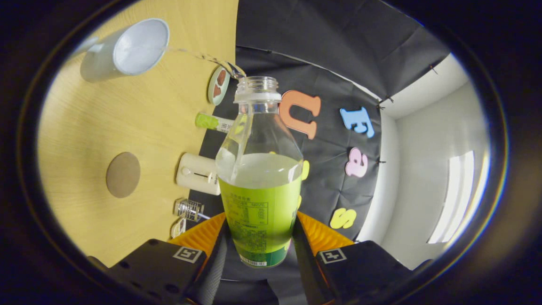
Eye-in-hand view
**How far away does the spot at pixel x=179, y=65 sit from the point where this was shot in centimeters?**
31.0

**Where along the depth axis is the spot at pixel x=336, y=133, counting from the camera in centimeters?**
97.5

**What's the range from the camera to the spot at pixel x=224, y=43 in centimeters?**
52.6

